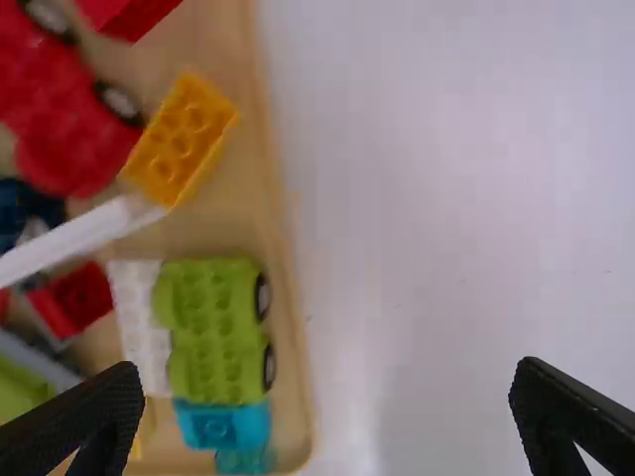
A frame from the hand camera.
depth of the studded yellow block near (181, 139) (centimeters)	18
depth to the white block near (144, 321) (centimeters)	24
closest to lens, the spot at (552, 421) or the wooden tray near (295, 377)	spot at (552, 421)
